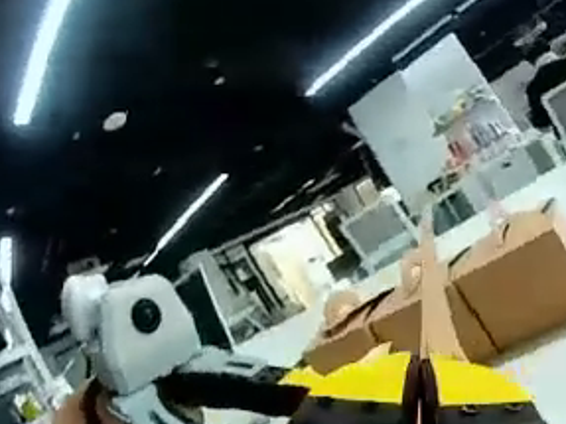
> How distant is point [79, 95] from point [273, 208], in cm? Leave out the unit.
307.9
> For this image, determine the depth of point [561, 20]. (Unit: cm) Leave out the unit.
404.0
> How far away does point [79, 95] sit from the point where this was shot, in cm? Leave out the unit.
268.5
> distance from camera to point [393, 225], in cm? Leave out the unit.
278.6
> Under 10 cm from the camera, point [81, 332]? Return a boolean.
False
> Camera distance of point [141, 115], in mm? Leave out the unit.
3341
